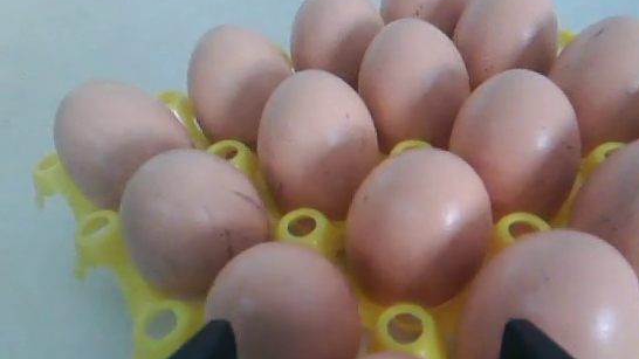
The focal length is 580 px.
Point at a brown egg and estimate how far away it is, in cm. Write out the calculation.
Location: (112, 126)
Endpoints: (67, 171), (156, 97)
Size in the image = sqrt((156 - 67)^2 + (171 - 97)^2) = 116 px
Actual size ≈ 4.0 cm
Depth = focal length * actual size / size in the image = 580 * 4.0 / 116 = 20.0 cm
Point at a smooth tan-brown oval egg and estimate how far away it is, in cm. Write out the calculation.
Location: (193, 212)
Endpoints: (136, 265), (238, 170)
Size in the image = sqrt((238 - 136)^2 + (265 - 170)^2) = 139 px
Actual size ≈ 4.0 cm
Depth = focal length * actual size / size in the image = 580 * 4.0 / 139 = 16.7 cm
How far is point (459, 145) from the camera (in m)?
0.186
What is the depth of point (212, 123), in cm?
21.9
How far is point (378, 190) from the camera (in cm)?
15.7
